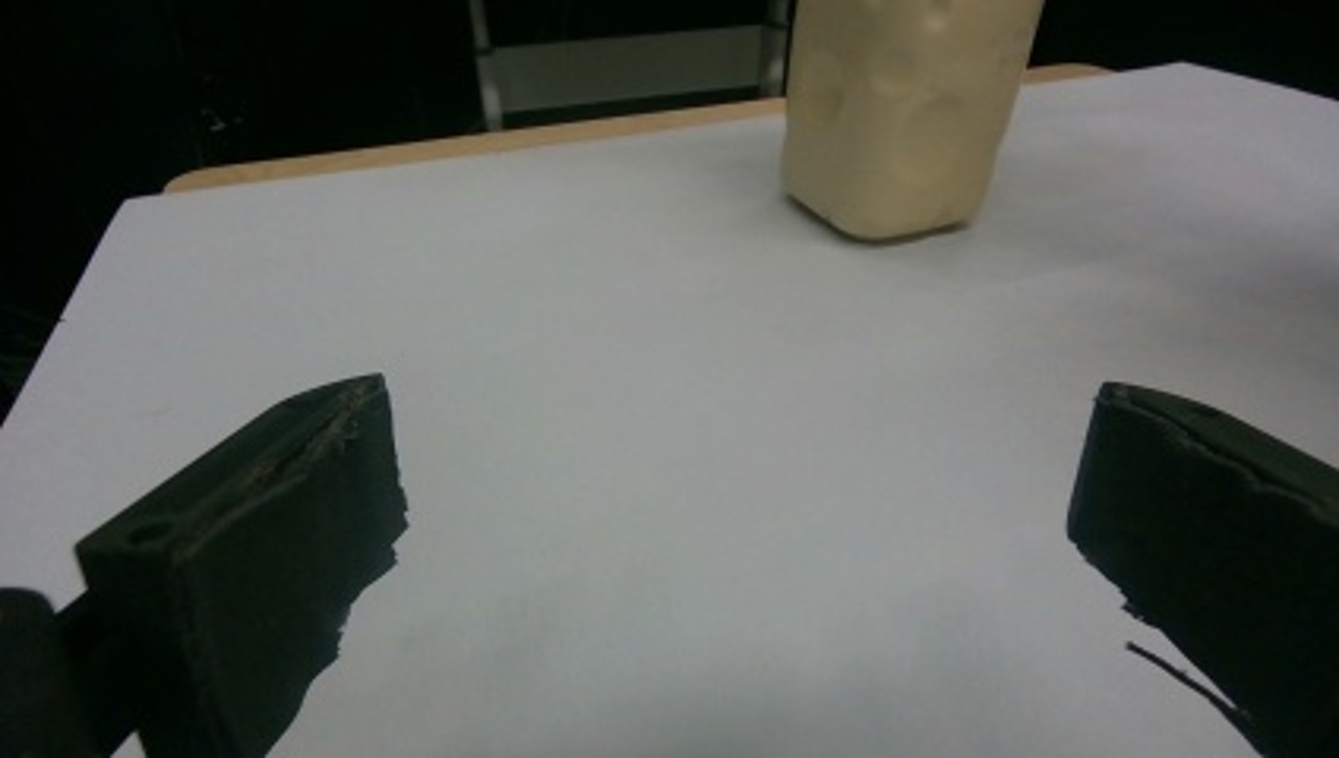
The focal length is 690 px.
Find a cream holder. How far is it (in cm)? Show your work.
Position in the image: (904, 108)
Endpoints: (787, 121), (1008, 121)
Size in the image = 1008 - 787 = 221 px
Actual size ≈ 9.8 cm
Distance from the camera = focal length · actual size / size in the image = 690 · 9.8 / 221 = 30.6 cm
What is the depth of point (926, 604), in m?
0.172
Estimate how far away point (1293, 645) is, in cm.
6.3
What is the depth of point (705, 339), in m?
0.262
